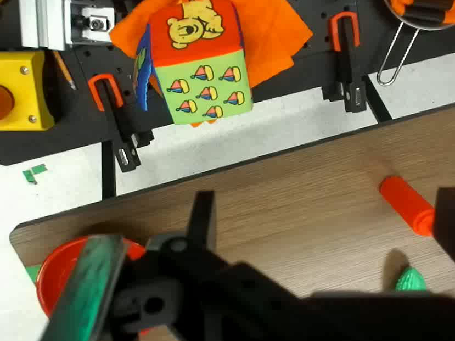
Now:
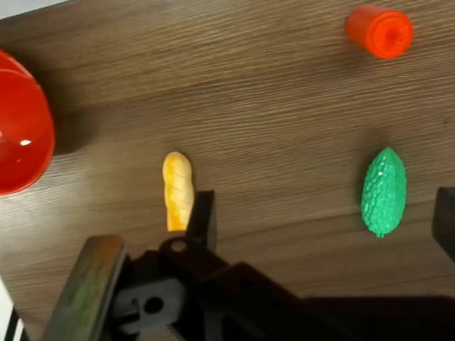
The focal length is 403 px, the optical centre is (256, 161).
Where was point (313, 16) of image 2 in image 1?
[356, 184]
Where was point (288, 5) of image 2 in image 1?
[338, 178]
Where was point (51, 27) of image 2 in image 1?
[153, 205]
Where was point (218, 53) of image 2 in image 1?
[286, 212]
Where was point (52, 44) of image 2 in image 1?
[154, 216]
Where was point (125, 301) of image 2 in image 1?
on the gripper
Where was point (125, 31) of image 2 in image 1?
[215, 203]
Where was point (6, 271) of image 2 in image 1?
out of view
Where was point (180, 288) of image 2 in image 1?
on the gripper
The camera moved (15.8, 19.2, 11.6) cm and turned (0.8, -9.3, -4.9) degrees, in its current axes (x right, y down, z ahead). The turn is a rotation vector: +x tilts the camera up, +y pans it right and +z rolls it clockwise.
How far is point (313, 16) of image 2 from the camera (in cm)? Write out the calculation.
Match in image 1: (356, 184)
Lens distortion: small
With the camera's turn undone = (356, 184) rotated by (-0.8, 9.3, 4.9) degrees = (426, 203)
Shift in y = 203 - 16 = 187 px
Pixels from centre = 203 - 161 = 42 px
Depth = (focal length * move down - pixels from centre * move ahead) / shift = (403 * 19.2 - 42 * 11.6) / 187 = (7737.6 - 487.2) / 187 = 7250.4 / 187 = 38.8 cm
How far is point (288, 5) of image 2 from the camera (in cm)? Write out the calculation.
Match in image 1: (338, 178)
Lens distortion: small
With the camera's turn undone = (338, 178) rotated by (-0.8, 9.3, 4.9) degrees = (407, 195)
Shift in y = 195 - 5 = 190 px
Pixels from centre = 195 - 161 = 34 px
Depth = (focal length * move down - pixels from centre * move ahead) / shift = (403 * 19.2 - 34 * 11.6) / 190 = (7737.6 - 394.4) / 190 = 7343.2 / 190 = 38.6 cm
